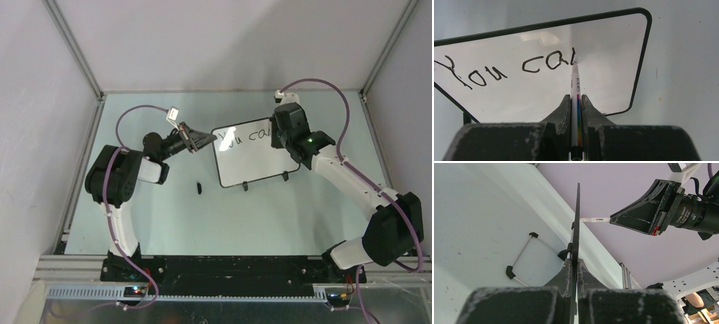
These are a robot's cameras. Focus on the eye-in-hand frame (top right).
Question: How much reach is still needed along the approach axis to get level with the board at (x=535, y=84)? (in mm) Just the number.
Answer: 53

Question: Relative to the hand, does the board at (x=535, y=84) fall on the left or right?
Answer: left

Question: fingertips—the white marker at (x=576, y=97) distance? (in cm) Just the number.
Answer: 1.6

